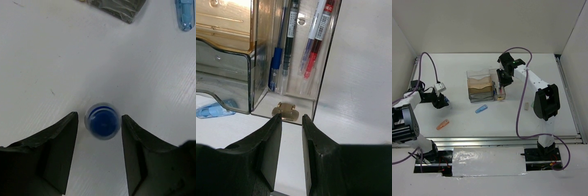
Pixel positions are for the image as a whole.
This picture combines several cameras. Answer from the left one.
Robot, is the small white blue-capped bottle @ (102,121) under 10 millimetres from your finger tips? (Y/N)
N
